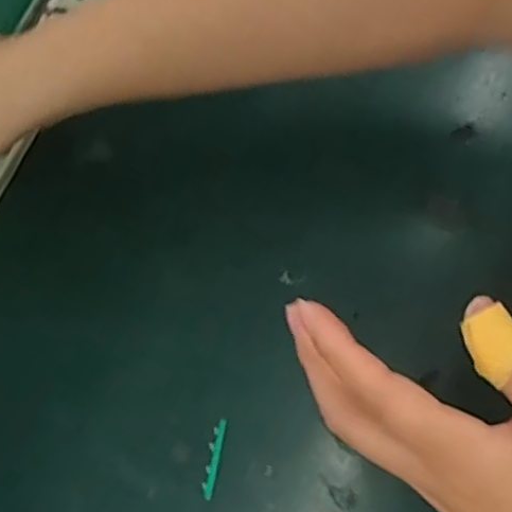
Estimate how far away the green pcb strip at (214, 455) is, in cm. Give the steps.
Endpoints: (221, 419), (206, 500)
Real size ~ 4.1 cm
Apparent size = sqrt((221 - 206)**2 + (500 - 419)**2) = 82 px
Focal length ~ 650 px
Distance = focal length * real size / apparent size = 650 * 4.1 / 82 = 32.5 cm
